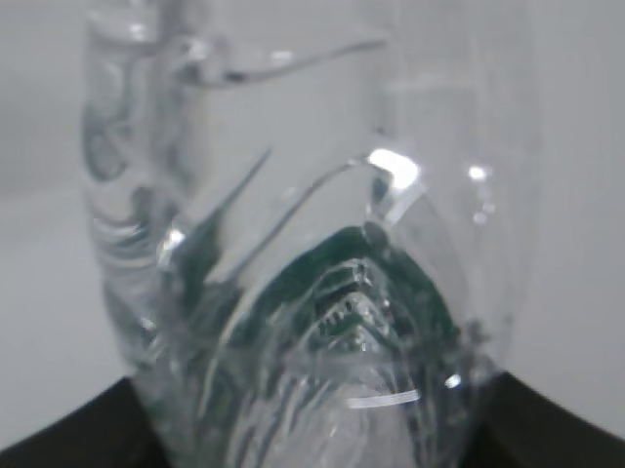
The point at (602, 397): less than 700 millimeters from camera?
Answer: yes
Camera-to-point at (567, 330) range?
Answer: 321 millimeters
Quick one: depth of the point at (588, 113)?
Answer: 333 millimeters
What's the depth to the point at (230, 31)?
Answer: 360 millimeters
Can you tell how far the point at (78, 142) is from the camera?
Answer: 330 millimeters
